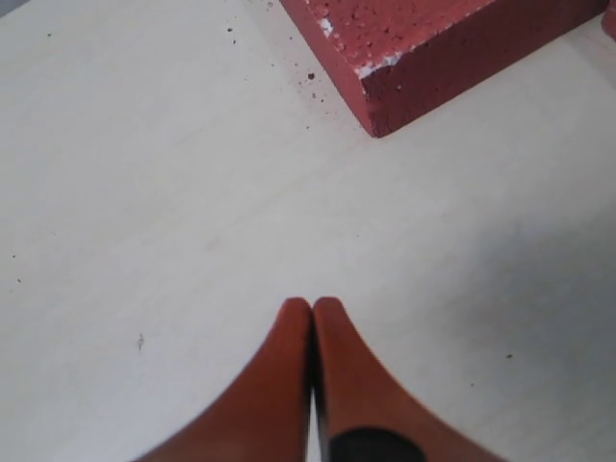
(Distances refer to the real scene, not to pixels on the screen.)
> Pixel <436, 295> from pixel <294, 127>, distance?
~0.102m
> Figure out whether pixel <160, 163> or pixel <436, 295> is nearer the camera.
pixel <436, 295>
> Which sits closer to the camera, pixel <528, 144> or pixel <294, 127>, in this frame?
pixel <528, 144>
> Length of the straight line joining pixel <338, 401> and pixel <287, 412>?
~0.008m
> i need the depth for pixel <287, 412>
~0.070m
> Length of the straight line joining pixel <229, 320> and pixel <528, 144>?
~0.146m
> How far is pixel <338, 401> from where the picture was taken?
~0.073m
